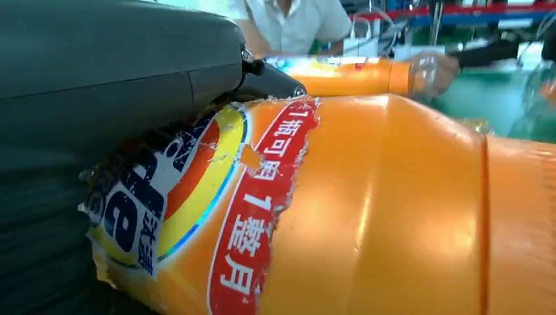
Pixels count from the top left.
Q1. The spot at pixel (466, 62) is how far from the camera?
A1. Around 67.2 cm.

